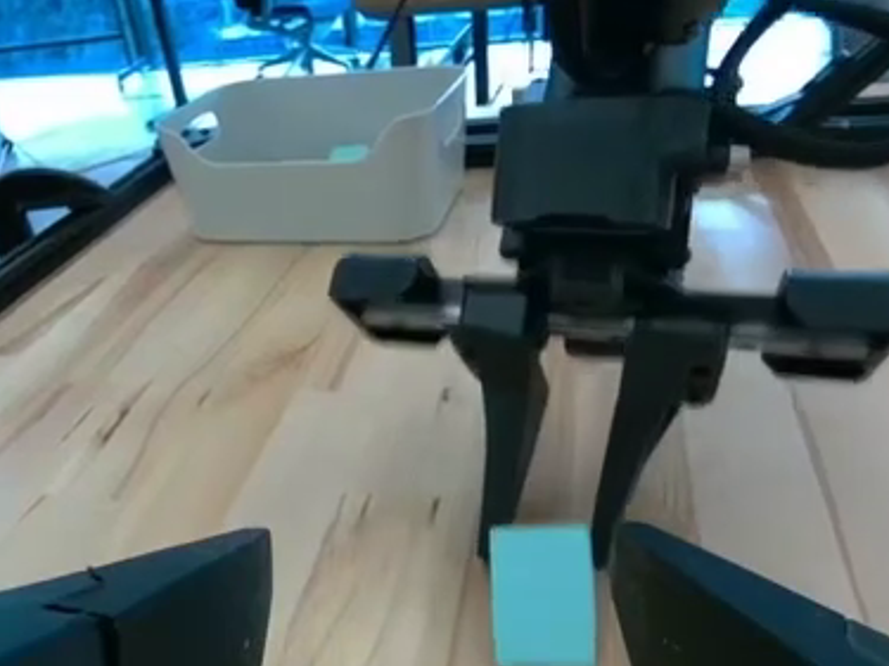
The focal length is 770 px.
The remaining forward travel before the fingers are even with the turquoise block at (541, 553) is 4.5 inches.
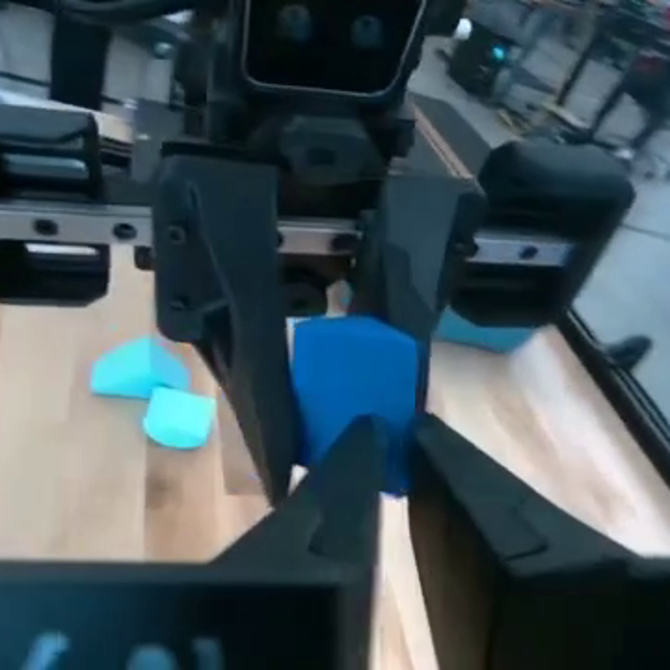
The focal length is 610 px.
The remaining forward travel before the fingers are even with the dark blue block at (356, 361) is 0.3 inches.
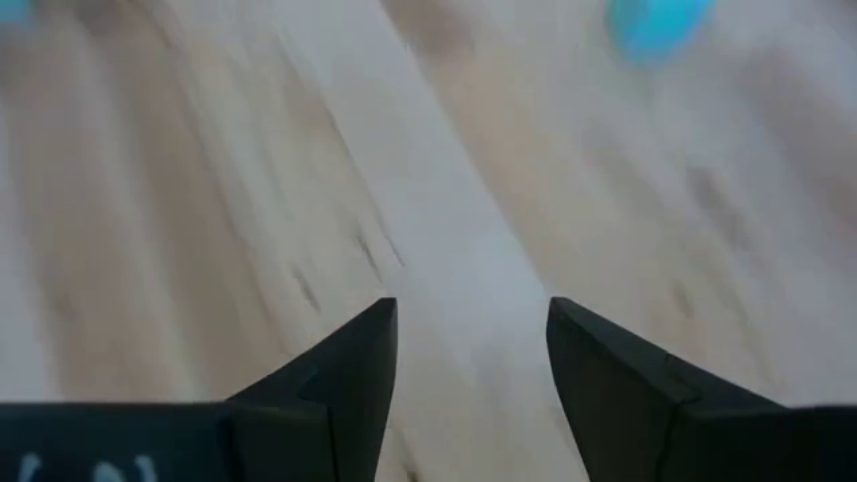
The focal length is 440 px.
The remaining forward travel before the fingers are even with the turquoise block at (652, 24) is 4.5 inches.
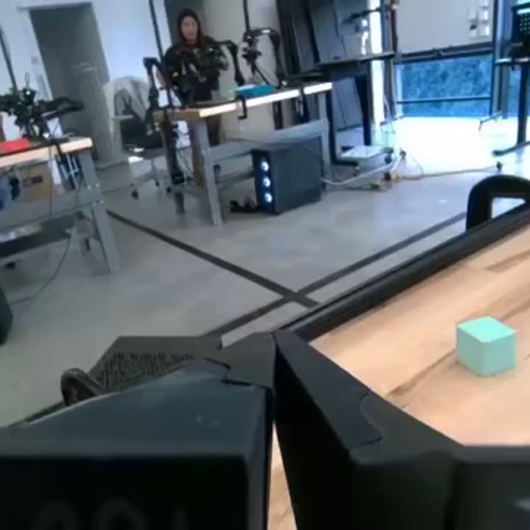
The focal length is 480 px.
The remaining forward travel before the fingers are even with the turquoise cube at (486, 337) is 8.5 inches.
